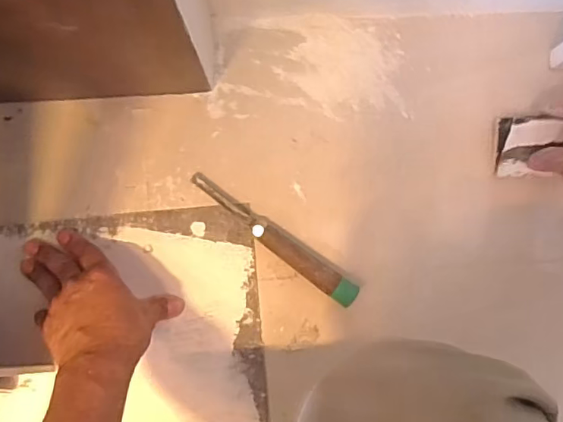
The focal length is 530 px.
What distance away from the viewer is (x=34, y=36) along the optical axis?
1.134 ft

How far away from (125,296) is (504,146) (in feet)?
1.284

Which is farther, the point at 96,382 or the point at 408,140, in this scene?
the point at 408,140

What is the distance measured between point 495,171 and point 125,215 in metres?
0.384

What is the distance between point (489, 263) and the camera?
1.870 ft

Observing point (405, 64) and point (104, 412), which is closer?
point (104, 412)

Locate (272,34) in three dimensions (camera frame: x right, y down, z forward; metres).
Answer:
(-0.009, -0.180, 0.539)

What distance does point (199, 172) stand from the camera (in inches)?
21.07

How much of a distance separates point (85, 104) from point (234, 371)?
30.8cm

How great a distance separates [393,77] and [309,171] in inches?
5.12

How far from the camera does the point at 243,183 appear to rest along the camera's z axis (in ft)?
1.766

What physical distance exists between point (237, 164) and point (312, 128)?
85 mm

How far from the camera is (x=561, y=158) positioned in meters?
0.482

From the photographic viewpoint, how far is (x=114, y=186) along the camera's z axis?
1.744 feet

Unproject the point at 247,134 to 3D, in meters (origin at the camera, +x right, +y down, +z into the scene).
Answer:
(-0.034, -0.078, 0.537)

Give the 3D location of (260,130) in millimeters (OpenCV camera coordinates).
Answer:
(-21, -82, 538)

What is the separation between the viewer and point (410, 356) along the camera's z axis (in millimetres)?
238

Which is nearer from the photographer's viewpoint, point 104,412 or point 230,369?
point 104,412

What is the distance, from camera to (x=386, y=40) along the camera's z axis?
540 millimetres

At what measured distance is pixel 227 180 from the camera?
1.763 ft

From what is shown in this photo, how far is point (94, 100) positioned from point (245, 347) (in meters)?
0.292
